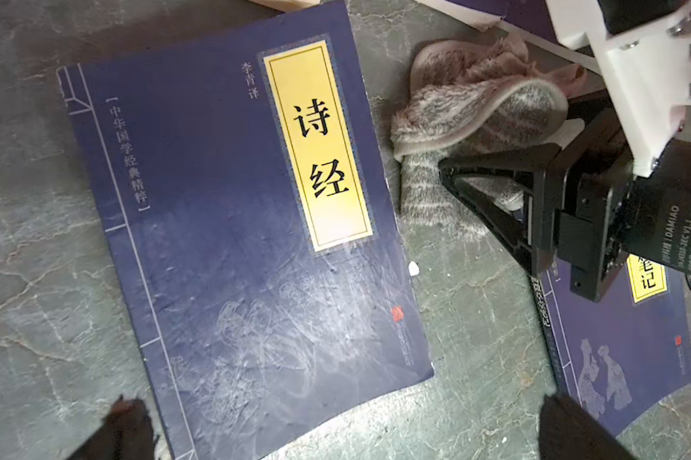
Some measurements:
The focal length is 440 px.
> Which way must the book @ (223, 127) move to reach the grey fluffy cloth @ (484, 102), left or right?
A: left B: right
B
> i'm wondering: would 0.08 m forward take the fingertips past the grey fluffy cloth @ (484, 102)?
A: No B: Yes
A
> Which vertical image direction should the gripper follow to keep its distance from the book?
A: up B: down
B
